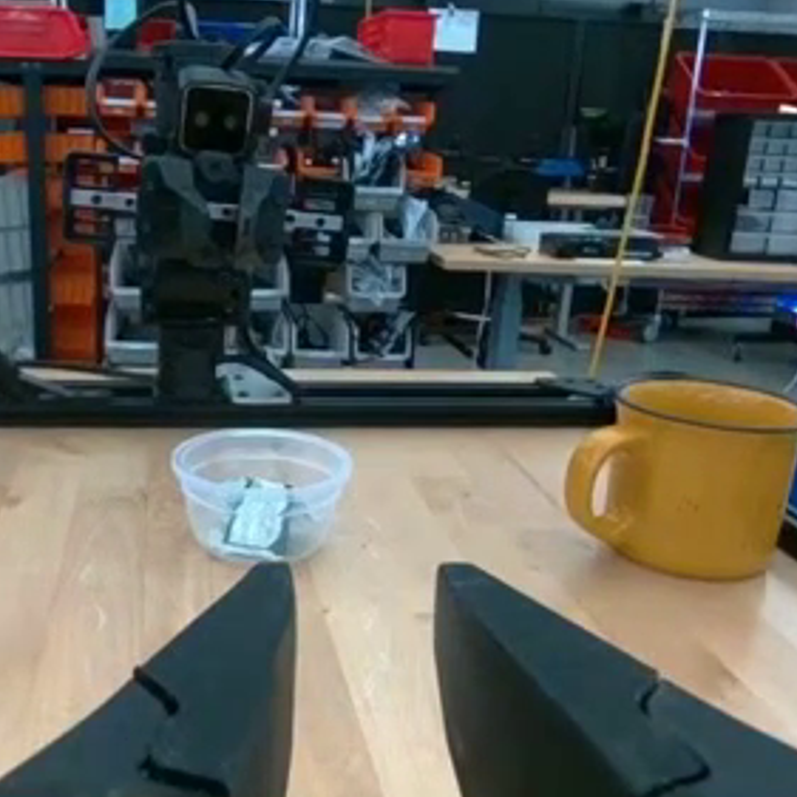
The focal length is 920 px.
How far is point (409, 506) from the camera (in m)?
0.613
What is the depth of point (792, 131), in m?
2.399
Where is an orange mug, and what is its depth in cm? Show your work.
Position in the image: (699, 449)
Edge pixels: (583, 442), (784, 502)
Size in pixels = √((784 − 583)² + (502 − 442)²) = 210 px
True size ≈ 11.8 cm
Depth = focal length × true size ÷ size in pixels = 920 × 11.8 ÷ 210 = 51.7 cm
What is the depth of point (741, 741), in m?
0.064
